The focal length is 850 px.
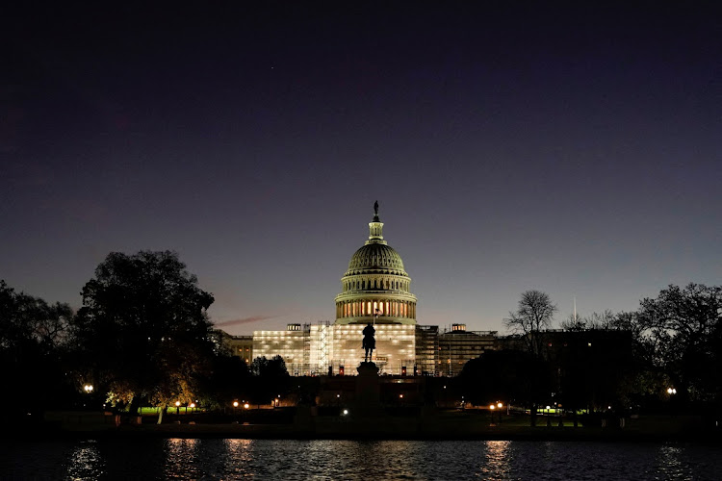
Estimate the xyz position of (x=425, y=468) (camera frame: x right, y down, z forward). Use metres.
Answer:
(2.97, 10.62, 39.38)

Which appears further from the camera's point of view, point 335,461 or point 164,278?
point 164,278

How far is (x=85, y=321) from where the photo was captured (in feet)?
213

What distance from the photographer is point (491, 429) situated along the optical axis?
5953 centimetres

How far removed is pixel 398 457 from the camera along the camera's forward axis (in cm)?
4494

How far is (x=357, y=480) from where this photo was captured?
114ft

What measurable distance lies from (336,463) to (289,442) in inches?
564

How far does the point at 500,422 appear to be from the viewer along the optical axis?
236 feet

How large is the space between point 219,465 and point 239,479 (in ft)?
18.1

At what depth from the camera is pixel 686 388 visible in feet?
214

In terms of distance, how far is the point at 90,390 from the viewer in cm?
6594

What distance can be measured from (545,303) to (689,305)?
46.0ft

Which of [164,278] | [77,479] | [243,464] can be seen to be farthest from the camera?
[164,278]

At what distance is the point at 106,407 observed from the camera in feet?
250

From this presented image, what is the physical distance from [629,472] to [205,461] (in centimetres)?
2025

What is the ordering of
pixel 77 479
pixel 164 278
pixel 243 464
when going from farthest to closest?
1. pixel 164 278
2. pixel 243 464
3. pixel 77 479

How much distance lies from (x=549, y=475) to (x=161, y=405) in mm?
37688

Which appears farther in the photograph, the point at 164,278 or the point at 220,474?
the point at 164,278

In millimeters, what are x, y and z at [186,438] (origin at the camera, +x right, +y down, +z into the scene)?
(-11889, 13461, 57688)

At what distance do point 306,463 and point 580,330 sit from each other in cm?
4157

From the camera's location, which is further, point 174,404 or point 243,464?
point 174,404

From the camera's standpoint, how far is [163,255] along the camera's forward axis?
6738cm

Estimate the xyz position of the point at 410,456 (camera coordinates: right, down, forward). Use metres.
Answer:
(2.67, 11.62, 45.59)
